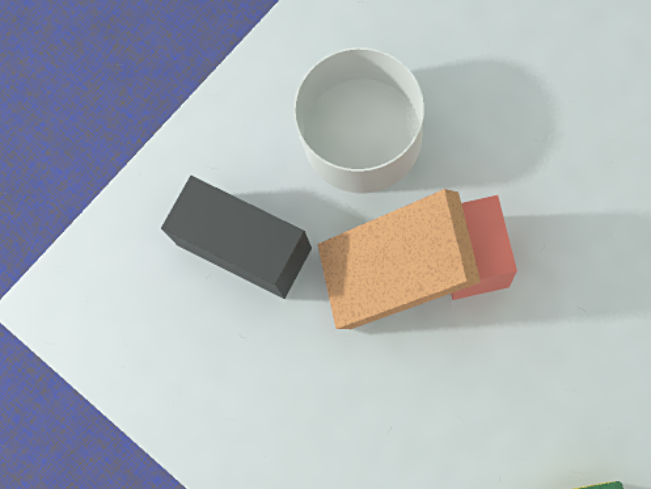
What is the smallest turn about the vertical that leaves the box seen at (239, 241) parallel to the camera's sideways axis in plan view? 28°.
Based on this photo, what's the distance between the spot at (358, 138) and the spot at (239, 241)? 6.4 inches.
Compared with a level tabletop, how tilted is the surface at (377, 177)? 89°.
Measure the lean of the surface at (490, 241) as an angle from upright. 90°.
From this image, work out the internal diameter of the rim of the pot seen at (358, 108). 4.4 inches.
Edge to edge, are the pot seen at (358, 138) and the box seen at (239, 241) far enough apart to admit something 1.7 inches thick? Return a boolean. True
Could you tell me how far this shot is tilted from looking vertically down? 15°.
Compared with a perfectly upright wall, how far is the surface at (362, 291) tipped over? 54°.
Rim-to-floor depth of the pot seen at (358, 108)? 2.4 inches.
